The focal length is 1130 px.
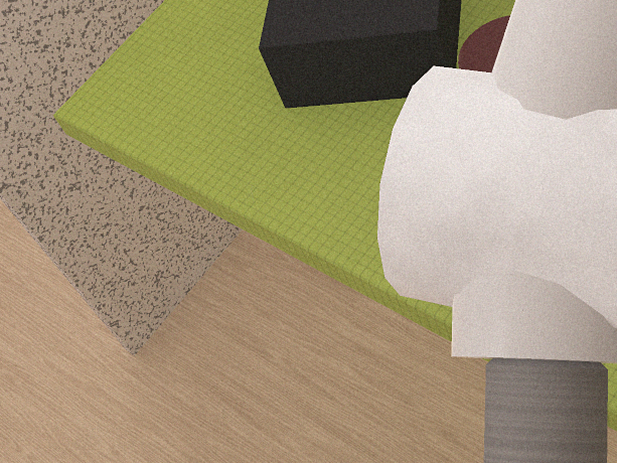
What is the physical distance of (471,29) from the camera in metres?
0.901

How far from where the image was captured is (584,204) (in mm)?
442

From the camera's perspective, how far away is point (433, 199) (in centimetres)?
47.0

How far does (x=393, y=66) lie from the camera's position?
85.0 centimetres

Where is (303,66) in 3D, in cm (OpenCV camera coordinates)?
(-0.4, -12.6, 86.3)

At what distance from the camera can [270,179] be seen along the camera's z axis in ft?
2.852

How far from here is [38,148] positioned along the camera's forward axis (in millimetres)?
1393

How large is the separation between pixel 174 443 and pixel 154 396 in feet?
0.289

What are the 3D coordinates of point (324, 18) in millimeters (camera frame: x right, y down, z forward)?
(12, -161, 850)

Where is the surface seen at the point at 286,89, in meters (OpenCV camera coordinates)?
(-0.017, -0.112, 0.887)

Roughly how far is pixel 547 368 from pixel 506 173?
0.084 meters

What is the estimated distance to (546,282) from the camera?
1.504 feet

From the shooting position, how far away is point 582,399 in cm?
46.9

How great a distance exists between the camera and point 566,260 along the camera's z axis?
45.0 cm
